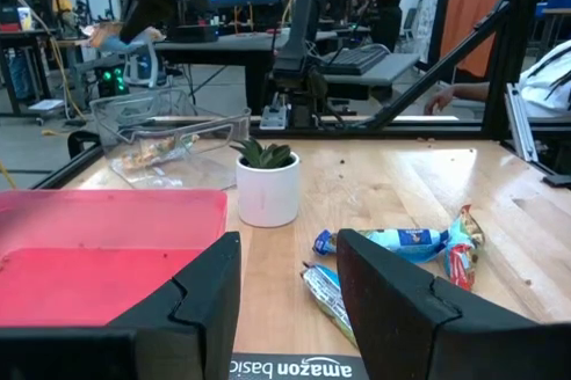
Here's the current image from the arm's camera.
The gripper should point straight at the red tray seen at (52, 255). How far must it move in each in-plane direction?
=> 226 mm to the left and 162 mm down
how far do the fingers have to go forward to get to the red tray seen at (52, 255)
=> Around 253 mm
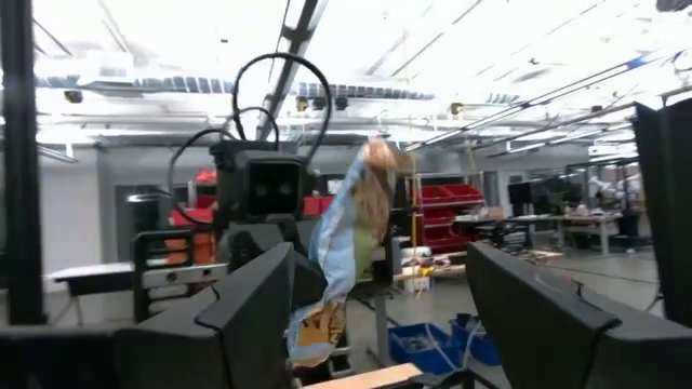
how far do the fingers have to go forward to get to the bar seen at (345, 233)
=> Around 66 mm
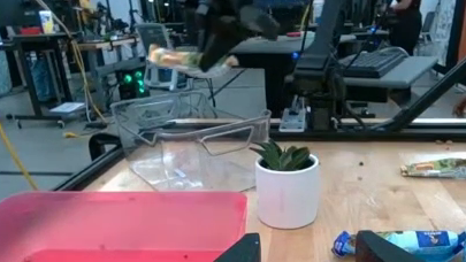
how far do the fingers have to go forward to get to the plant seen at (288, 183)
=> Around 293 mm
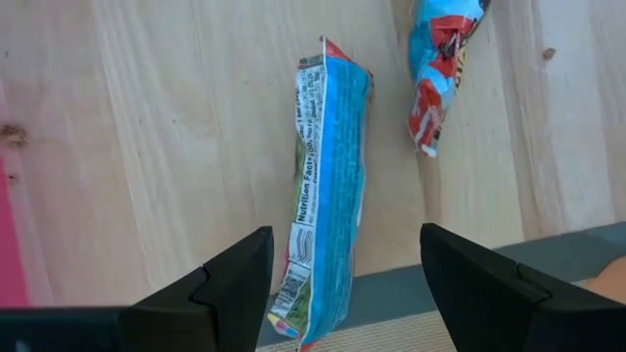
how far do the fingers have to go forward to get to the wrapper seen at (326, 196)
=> Around 23 mm
